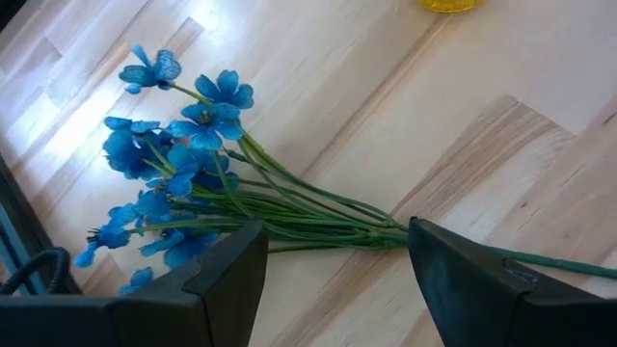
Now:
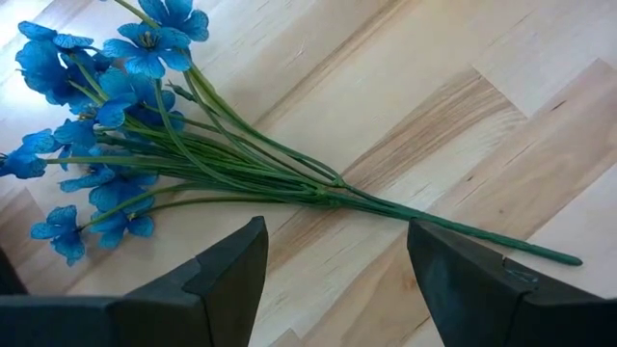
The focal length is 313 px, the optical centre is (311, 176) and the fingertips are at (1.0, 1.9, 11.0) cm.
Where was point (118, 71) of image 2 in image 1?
[182, 145]
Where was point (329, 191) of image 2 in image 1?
[381, 232]
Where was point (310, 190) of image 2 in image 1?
[363, 233]
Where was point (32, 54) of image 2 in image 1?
[114, 142]
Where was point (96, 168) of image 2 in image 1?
[168, 232]
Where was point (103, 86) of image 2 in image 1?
[171, 160]
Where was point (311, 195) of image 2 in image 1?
[365, 238]
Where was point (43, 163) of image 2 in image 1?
[128, 233]
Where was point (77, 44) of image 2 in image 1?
[148, 128]
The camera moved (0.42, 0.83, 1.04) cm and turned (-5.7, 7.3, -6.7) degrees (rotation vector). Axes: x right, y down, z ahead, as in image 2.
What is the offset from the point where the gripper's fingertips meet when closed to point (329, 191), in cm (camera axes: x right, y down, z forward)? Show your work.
Match in image 1: (381, 232)
Lens distortion: small
Without the rotation = (381, 232) rotated by (5.7, -7.3, 6.7) degrees = (335, 205)
Disparity in y = 205 - 191 = 14 px
Pixels from centre = 205 - 176 = 29 px
Depth = (focal length · move down - pixels from centre · move ahead) / disparity = (313 · 0.83 - 29 · 1.04) / 14 = (259.79 - 30.16) / 14 = 229.63 / 14 = 16.4 cm
Right of the camera = (x - centre x) · depth / focal length = (329 - 311) · 16.4 / 313 = 0.9 cm
Down from the camera = (y - centre y) · depth / focal length = (191 - 176) · 16.4 / 313 = 0.8 cm
From the fingertips = (right, down, depth) - fingertips = (0.9, 0.8, 16.4) - (1.0, 1.9, 11.0) = (-0.1, -1.1, 5.4) cm
Between the fingers? no
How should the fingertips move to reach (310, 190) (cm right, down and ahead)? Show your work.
Match in image 1: (363, 233)
Lens distortion: small
Without the rotation = (363, 233) rotated by (5.7, -7.3, 6.7) degrees = (317, 204)
Disparity in y = 204 - 190 = 14 px
Pixels from centre = 204 - 176 = 28 px
Depth = (focal length · move down - pixels from centre · move ahead) / disparity = (313 · 0.83 - 28 · 1.04) / 14 = (259.79 - 29.12) / 14 = 230.67 / 14 = 16.5 cm
Right of the camera = (x - centre x) · depth / focal length = (310 - 311) · 16.5 / 313 = -0.1 cm
Down from the camera = (y - centre y) · depth / focal length = (190 - 176) · 16.5 / 313 = 0.7 cm
From the fingertips = (right, down, depth) - fingertips = (-0.1, 0.7, 16.5) - (1.0, 1.9, 11.0) = (-1.1, -1.2, 5.5) cm
Between the fingers? no
